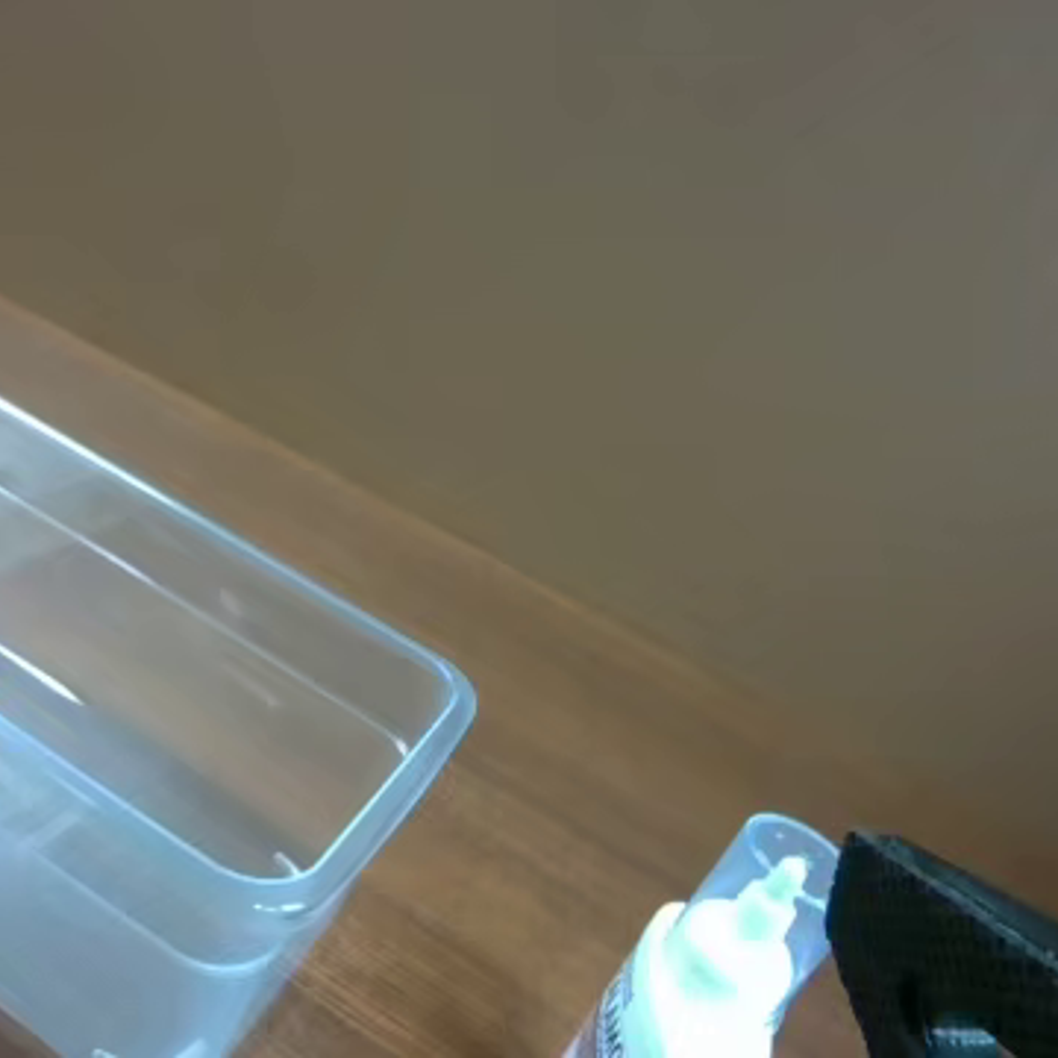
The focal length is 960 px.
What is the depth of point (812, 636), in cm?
58.7
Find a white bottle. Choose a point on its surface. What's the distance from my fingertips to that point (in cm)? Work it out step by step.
Where the fingertips would meet: at (397, 876), depth ≈ 9.5 cm
White bottle: at (724, 956), depth ≈ 22.0 cm
Forward = object depth − fingertip depth = 22.0 − 9.5 = 12.5 cm
Right of the fingertips ≈ 7.6 cm
Down from the fingertips ≈ 6.5 cm
Straight-line distance = √(forward² + right² + down²) = √(12.5² + 7.6² + 6.5²) = 16.0 cm
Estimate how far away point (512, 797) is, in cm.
43.0
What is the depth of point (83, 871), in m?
0.222
